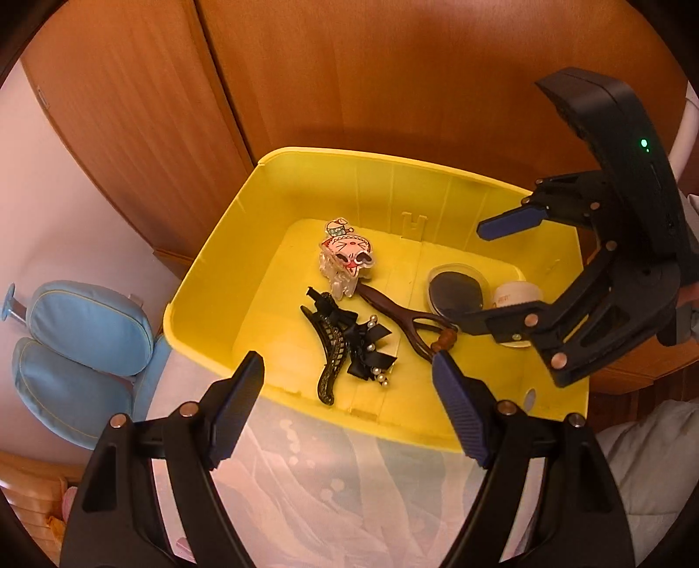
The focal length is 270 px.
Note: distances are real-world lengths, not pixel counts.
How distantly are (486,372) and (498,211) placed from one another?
6.79 inches

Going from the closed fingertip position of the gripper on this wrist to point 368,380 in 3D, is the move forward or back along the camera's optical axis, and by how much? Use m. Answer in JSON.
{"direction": "forward", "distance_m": 0.127}

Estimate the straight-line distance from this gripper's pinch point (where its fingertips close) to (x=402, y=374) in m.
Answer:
0.149

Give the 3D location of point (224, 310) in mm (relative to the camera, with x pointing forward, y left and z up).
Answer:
(261, 129, -25)

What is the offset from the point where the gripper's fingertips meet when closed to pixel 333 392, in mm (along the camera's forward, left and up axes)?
(125, 13, -71)

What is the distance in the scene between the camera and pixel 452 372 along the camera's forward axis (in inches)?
3.71

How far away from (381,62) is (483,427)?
300 millimetres

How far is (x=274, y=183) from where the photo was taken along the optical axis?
0.289 meters

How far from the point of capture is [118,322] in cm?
47.2

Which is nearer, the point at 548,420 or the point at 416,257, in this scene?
the point at 548,420

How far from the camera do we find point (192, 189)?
45.3 centimetres

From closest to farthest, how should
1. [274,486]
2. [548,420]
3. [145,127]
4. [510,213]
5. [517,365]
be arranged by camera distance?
[548,420]
[510,213]
[274,486]
[517,365]
[145,127]

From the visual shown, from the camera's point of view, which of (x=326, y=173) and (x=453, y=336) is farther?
(x=326, y=173)

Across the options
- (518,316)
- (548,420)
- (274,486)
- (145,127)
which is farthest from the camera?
(145,127)

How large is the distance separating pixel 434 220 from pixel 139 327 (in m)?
0.708

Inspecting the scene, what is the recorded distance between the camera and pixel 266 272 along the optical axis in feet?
1.080

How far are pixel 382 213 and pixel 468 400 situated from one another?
0.269 m

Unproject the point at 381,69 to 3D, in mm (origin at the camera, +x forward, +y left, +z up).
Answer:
(207, -35, 223)

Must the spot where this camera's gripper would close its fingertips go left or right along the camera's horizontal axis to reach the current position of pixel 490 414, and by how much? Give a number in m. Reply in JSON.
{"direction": "right", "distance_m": 0.046}

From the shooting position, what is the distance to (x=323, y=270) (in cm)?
30.7

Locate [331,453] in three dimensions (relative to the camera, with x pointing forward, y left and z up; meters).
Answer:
(0.230, 0.015, -0.166)

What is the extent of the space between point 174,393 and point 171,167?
409 millimetres

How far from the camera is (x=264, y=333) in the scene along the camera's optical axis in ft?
0.960

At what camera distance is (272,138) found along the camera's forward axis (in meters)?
0.335

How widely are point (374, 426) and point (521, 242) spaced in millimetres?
267

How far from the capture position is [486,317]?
131 mm

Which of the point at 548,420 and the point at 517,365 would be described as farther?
the point at 517,365
